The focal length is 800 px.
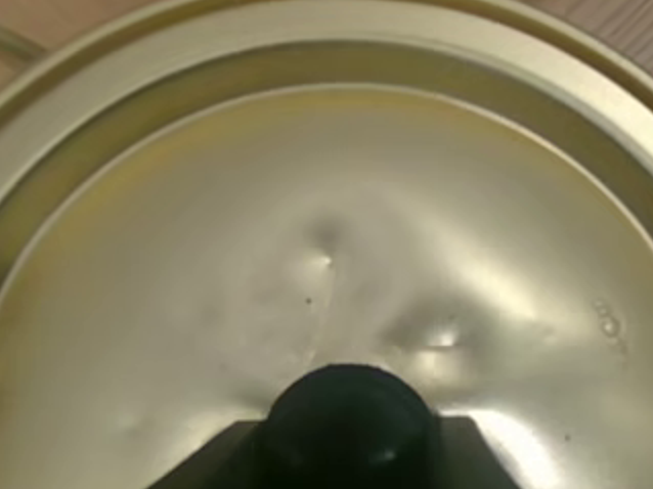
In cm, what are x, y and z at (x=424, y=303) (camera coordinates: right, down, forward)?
(1.8, 1.1, 14.7)

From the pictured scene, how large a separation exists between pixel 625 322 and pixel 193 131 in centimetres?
8.9

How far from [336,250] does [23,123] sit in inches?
2.36

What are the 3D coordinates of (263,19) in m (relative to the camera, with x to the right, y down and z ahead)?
(-0.011, -0.042, 0.153)

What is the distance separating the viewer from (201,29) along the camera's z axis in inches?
6.04

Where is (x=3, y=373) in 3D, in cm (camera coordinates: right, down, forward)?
(-5.8, 2.4, 15.3)

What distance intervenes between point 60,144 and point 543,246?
3.55 inches

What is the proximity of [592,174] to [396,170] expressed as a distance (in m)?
0.038

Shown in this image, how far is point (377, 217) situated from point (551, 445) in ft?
0.174

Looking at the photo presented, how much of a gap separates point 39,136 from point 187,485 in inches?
3.09

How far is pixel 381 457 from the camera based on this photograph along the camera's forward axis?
4.59 inches

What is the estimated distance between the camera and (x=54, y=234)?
0.508 feet

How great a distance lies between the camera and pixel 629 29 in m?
0.257

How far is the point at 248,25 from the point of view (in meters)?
0.153

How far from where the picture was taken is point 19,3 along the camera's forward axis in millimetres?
267

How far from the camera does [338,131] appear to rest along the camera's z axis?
15.3 centimetres

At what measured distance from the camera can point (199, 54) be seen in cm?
15.3

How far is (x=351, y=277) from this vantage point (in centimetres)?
14.9
